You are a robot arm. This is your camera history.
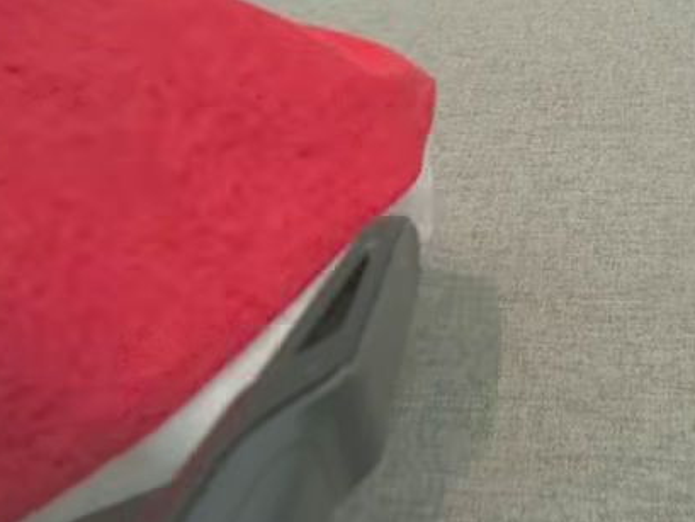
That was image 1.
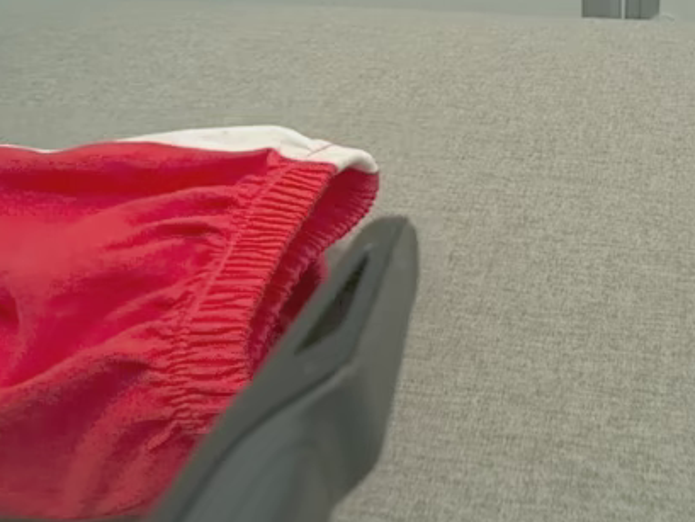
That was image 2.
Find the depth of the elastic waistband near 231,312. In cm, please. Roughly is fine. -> Roughly 22 centimetres
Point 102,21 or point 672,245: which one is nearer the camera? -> Point 672,245
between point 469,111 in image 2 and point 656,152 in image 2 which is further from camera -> Point 469,111 in image 2
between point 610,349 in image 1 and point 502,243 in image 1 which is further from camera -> Point 502,243 in image 1
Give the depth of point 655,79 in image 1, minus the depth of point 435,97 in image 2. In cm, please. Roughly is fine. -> -11 centimetres
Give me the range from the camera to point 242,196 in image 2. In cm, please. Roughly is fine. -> Roughly 25 centimetres
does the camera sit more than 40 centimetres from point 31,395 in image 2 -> No
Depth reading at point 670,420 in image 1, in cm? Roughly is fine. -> Roughly 18 centimetres
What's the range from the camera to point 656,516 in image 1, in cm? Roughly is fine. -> Roughly 17 centimetres
